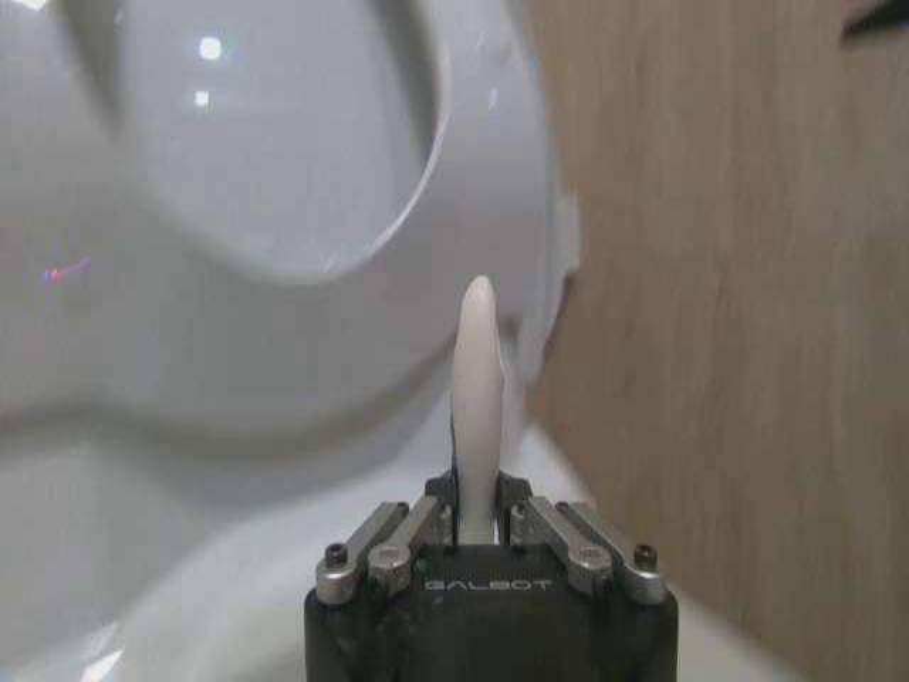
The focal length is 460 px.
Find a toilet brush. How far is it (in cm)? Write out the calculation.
Pixel: (477, 405)
Edge pixels: (452, 410), (502, 410)
Apparent size = 502 − 452 = 50 px
True size ≈ 2.0 cm
Depth = focal length × true size ÷ apparent size = 460 × 2.0 ÷ 50 = 18.4 cm
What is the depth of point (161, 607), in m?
0.200
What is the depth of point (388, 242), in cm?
28.5
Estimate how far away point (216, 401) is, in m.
0.233
